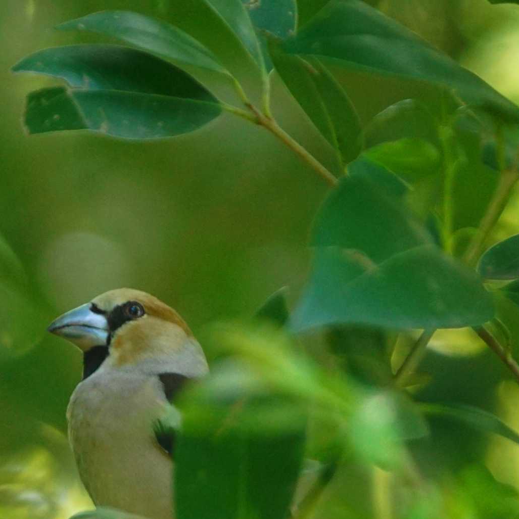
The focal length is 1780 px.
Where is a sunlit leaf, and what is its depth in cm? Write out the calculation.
Pixel: (115, 93)
Opposite edges: (12, 68), (219, 105)
Size in the image = sqrt((219 - 12)^2 + (105 - 68)^2) = 210 px
Real size ≈ 6.1 cm
Distance from the camera = focal length * real size / size in the image = 1780 * 6.1 / 210 = 51.7 cm
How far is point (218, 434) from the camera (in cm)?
42.8
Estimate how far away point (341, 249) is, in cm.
41.3
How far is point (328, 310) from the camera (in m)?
0.407
